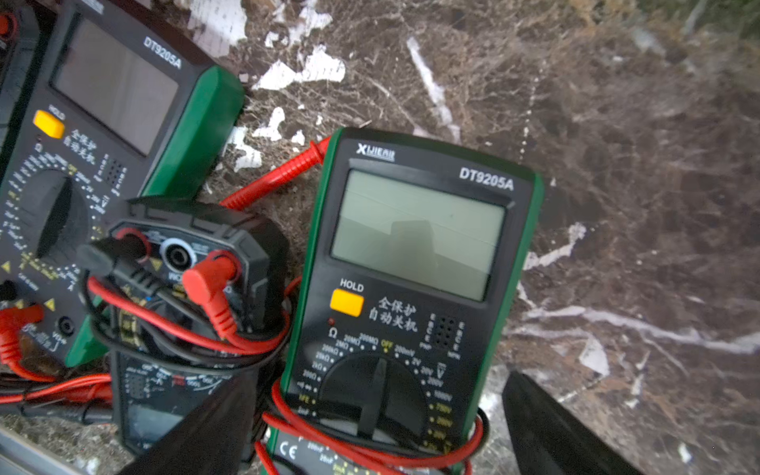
Give the two-axis move, ignoring depth, that centers the gripper on the green multimeter near column 426, row 210.
1.6 cm to the right, 5.4 cm up

How much further along its pointing direction must the tool tip go to reach the level of the green multimeter near column 426, row 210?
2.5 cm

